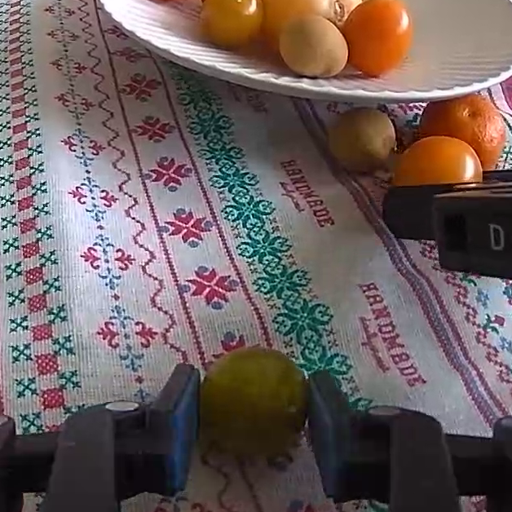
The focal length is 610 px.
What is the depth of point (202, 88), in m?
0.27
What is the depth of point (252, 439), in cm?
14.1
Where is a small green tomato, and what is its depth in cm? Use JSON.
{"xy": [253, 400], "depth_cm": 13.9}
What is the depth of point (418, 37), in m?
0.30
